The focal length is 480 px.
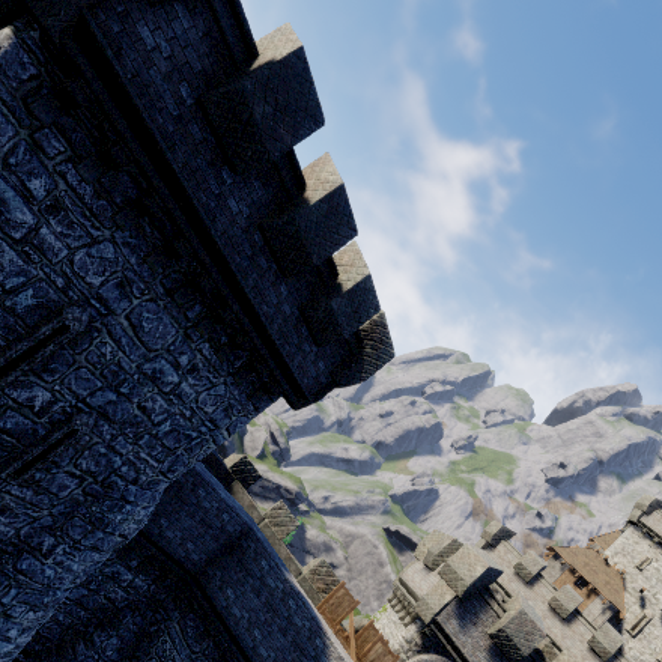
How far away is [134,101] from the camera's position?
22.2 feet

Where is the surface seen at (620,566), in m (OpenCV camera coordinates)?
(26.74, 22.02, 48.10)

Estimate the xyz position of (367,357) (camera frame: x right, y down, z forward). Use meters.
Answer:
(0.93, 0.72, 13.39)

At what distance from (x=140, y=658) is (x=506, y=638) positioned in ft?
46.9

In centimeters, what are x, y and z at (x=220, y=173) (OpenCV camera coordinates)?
(-196, -274, 821)

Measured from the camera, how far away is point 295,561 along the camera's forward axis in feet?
68.3

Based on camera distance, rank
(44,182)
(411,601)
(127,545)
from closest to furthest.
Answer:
(44,182), (127,545), (411,601)

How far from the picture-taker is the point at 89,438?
1010 cm

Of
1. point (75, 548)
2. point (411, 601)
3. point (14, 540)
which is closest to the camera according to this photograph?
point (14, 540)

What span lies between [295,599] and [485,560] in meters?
9.02

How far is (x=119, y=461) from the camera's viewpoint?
1096cm

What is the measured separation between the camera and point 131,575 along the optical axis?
1595cm

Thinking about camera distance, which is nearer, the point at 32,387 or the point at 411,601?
the point at 32,387

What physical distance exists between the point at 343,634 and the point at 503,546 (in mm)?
24204

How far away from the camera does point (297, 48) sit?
7.38 metres

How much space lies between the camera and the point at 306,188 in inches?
374

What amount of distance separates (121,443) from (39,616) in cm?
499

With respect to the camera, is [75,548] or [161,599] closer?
[75,548]

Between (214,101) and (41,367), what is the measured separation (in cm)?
574

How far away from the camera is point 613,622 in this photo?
4565cm

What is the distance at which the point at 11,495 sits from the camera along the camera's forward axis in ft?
31.7

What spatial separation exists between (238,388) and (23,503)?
17.5ft

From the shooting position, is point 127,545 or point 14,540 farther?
point 127,545
